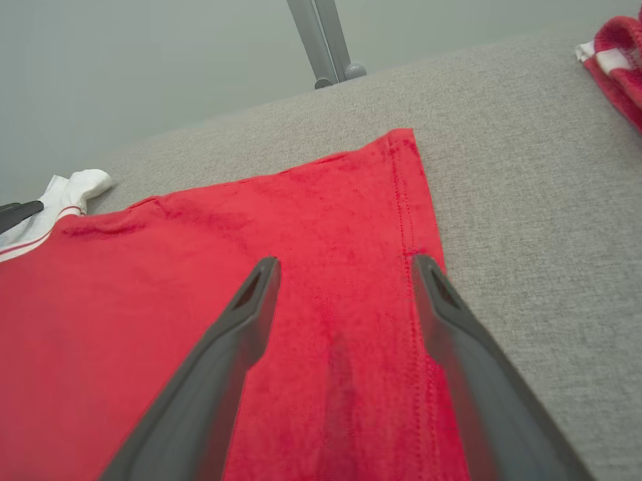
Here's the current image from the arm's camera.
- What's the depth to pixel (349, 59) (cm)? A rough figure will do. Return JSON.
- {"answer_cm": 60}
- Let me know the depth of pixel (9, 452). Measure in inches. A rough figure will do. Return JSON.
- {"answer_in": 7}
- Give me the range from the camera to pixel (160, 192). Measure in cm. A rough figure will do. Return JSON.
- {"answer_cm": 28}
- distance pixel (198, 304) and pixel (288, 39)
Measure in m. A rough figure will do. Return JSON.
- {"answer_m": 0.55}
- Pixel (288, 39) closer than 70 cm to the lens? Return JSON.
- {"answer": true}
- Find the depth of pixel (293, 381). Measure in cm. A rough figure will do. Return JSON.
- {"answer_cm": 14}
